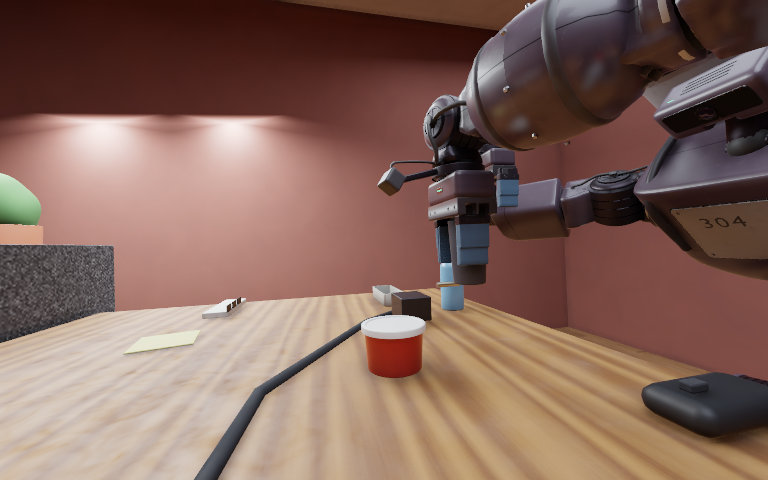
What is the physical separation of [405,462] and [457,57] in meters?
3.353

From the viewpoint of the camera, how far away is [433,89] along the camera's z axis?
2830 millimetres

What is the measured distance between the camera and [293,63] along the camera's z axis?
100.55 inches

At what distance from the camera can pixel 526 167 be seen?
303.2 cm

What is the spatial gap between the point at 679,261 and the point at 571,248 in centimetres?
92.3

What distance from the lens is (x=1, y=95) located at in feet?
6.928

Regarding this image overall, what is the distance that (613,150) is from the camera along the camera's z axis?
2.571 meters

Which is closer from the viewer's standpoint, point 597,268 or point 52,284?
point 52,284

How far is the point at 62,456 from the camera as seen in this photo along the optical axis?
0.255 m

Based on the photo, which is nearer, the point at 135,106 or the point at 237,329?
the point at 237,329

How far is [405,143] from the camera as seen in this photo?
275.7cm

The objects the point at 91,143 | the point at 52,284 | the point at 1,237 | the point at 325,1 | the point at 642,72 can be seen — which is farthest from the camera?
the point at 325,1

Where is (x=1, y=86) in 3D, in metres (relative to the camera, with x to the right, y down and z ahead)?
(-2.681, -1.076, 2.113)

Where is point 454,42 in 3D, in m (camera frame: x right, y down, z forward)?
(0.676, -1.892, 2.888)

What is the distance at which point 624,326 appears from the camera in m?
2.529

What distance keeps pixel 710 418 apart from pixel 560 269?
325.2cm

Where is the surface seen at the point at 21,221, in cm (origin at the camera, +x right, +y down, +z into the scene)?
(-176.8, -9.0, 147.0)

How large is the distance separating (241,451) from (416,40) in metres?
3.289

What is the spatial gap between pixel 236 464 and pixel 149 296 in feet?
8.678

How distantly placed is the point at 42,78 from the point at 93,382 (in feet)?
9.959

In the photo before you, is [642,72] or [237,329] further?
[237,329]

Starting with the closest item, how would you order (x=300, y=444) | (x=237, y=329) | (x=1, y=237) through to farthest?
(x=300, y=444) → (x=237, y=329) → (x=1, y=237)

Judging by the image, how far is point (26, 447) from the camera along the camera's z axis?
0.269 m
